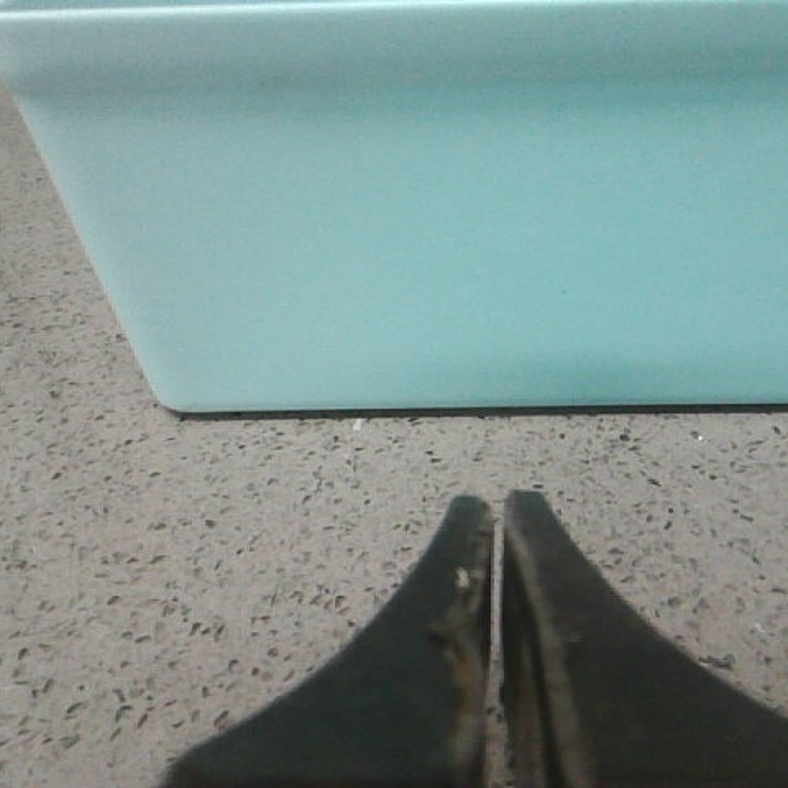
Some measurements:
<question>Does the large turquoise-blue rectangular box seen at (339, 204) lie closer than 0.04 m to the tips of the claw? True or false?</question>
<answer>false</answer>
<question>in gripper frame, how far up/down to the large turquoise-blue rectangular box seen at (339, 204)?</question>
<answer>up by 0.042 m</answer>
